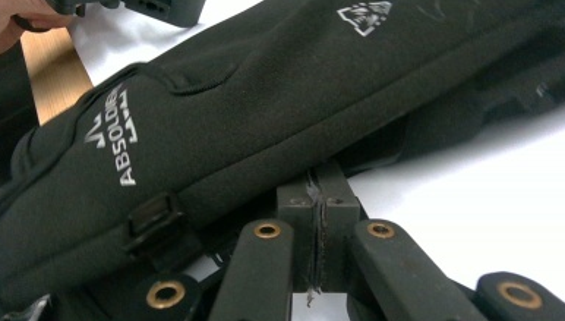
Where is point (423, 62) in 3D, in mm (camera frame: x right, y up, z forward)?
(47, 33, 106)

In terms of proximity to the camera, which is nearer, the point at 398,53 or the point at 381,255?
the point at 381,255

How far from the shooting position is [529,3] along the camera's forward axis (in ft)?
0.308

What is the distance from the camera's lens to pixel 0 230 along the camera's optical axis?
0.119m

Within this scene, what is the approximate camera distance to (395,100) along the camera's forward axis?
0.291ft

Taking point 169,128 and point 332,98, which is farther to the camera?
point 169,128

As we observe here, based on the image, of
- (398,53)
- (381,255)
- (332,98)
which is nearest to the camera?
(381,255)

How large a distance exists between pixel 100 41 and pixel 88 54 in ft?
0.040

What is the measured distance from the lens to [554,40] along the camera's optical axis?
0.100 metres

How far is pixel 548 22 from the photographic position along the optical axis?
9.5 centimetres

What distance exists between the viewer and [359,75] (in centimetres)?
10.0

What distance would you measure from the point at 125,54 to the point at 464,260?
0.208 meters

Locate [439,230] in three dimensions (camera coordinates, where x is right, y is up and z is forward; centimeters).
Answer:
(5.2, -2.3, 10.6)

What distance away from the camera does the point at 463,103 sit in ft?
0.317

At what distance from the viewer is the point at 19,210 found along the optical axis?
0.120m

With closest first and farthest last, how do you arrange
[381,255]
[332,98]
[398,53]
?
[381,255] < [332,98] < [398,53]

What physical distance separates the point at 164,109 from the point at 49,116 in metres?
0.126

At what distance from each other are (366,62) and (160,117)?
0.248 feet

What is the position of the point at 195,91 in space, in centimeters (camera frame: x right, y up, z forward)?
(-2.9, 2.3, 10.5)

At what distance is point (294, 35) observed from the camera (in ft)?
0.316

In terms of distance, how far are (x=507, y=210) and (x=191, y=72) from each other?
119 mm

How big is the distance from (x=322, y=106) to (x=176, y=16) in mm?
131

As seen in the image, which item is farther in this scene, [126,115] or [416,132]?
[126,115]
